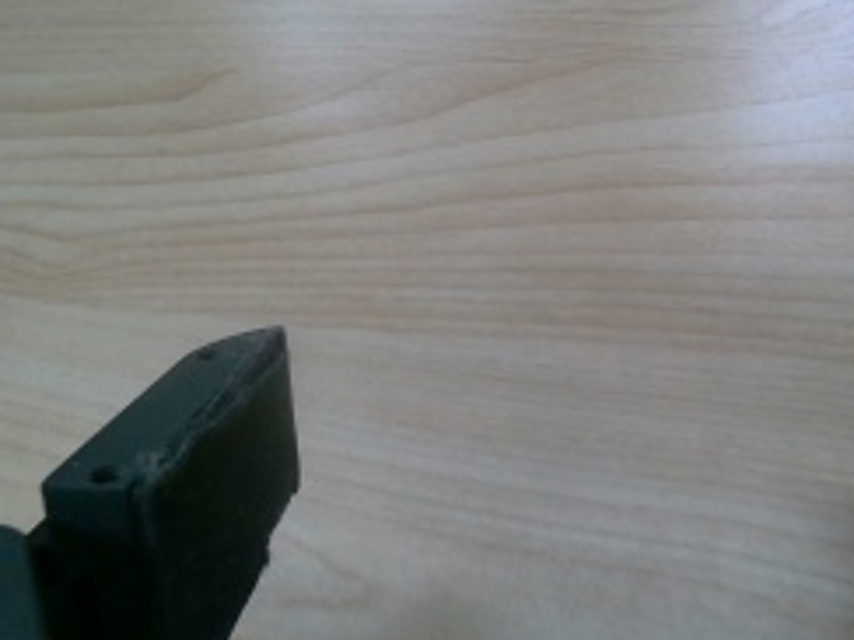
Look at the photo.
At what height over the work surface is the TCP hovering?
0.7 inches
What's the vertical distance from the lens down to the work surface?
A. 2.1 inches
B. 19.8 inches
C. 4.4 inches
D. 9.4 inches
C
